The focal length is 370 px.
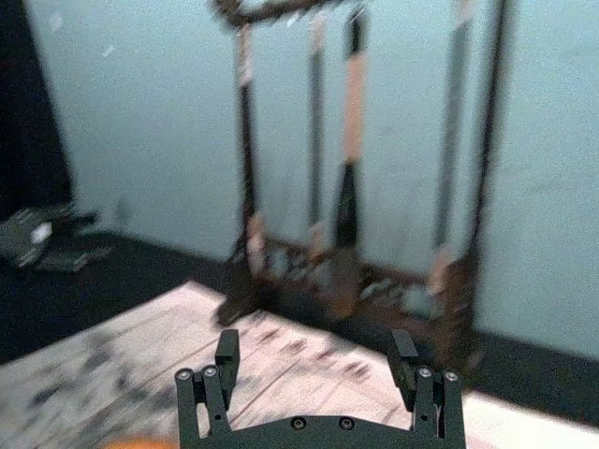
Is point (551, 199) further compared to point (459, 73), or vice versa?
point (551, 199)

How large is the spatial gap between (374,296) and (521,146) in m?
0.206

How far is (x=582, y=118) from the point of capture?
325 mm

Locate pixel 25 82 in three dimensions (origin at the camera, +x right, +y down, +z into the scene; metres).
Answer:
(-0.596, -0.312, 0.802)

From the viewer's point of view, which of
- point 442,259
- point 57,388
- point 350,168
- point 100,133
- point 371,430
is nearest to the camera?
point 371,430

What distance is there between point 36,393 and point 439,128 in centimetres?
47.1

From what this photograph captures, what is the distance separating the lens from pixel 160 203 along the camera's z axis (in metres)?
0.709

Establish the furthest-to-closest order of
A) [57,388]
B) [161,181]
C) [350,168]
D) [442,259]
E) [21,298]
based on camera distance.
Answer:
[161,181]
[21,298]
[57,388]
[350,168]
[442,259]

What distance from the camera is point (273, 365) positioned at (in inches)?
14.11

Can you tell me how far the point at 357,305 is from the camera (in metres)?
0.343

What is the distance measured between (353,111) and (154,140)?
19.48 inches

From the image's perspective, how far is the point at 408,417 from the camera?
29.2cm

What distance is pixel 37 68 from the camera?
0.818 m

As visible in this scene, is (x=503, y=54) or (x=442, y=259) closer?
(x=503, y=54)

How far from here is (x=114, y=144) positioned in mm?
755

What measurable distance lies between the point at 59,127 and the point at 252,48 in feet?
1.981

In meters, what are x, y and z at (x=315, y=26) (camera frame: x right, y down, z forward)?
(0.016, -0.168, 0.311)

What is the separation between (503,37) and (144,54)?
1.974 ft

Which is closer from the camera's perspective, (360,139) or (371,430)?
(371,430)

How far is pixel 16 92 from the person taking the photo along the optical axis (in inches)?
31.10

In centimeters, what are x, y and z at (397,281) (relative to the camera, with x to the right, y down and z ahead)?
(8.6, 4.9, 31.8)

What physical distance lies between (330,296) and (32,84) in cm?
86.7

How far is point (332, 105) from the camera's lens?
0.462 metres
